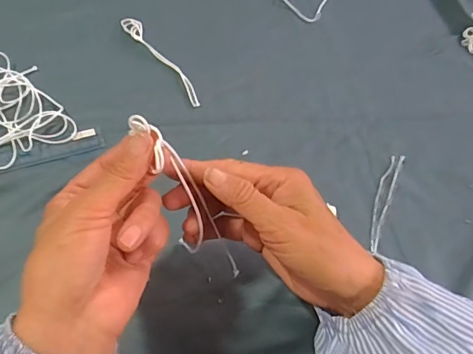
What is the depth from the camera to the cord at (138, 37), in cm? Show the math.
Edge pixels: (123, 19), (200, 104)
Real size parallel to the image plane ≈ 13.1 cm
Apparent size = sqrt((200 - 123)^2 + (104 - 19)^2) = 115 px
Focal length ≈ 430 px
Depth = focal length * real size / apparent size = 430 * 13.1 / 115 = 49.0 cm
